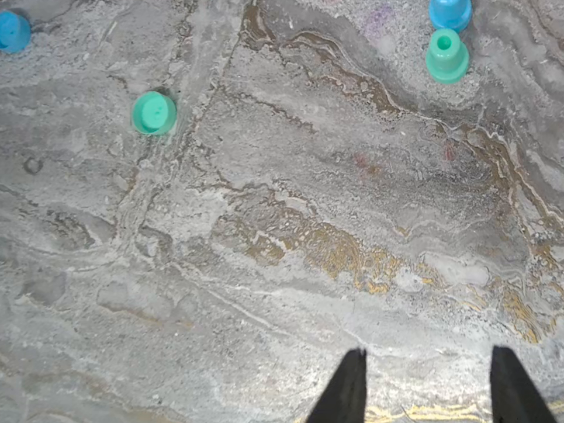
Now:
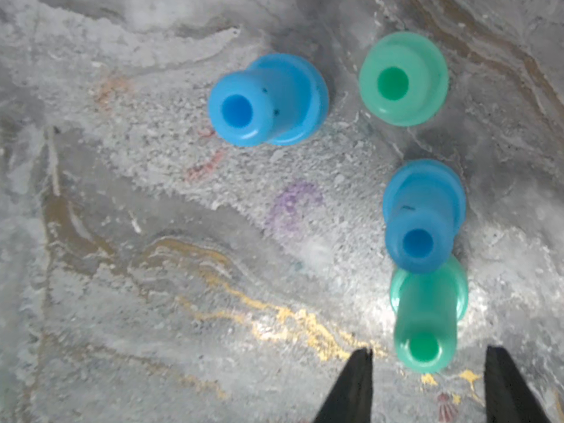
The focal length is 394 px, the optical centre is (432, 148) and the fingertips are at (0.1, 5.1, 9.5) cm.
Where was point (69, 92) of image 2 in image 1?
out of view
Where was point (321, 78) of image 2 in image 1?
out of view
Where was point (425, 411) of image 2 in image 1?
[435, 151]
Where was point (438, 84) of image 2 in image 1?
out of view
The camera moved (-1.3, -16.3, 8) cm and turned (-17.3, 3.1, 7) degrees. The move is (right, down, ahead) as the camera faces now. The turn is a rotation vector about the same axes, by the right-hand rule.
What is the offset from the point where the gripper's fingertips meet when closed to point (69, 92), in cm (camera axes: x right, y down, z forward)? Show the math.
Match in image 1: out of view, so can't triangulate
Depth ≈ 13.4 cm
Right of the camera = (x − centre x) × depth / focal length = (69 − 432) × 13.4 / 394 = -12.3 cm
Down from the camera = (y − centre y) × depth / focal length = (92 − 148) × 13.4 / 394 = -1.9 cm
From the fingertips = (right, down, depth) − fingertips = (-12.3, -1.9, 13.4) − (0.1, 5.1, 9.5) = (-12.4, -7.0, 3.9) cm
Between the fingers? no
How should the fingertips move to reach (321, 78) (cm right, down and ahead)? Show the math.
Match in image 1: out of view, so can't triangulate
Depth ≈ 12.2 cm
Right of the camera ≈ -3.5 cm
Down from the camera ≈ -2.0 cm
From the fingertips = (right, down, depth) − fingertips = (-3.5, -2.0, 12.2) − (0.1, 5.1, 9.5) = (-3.6, -7.1, 2.7) cm
Between the fingers? no
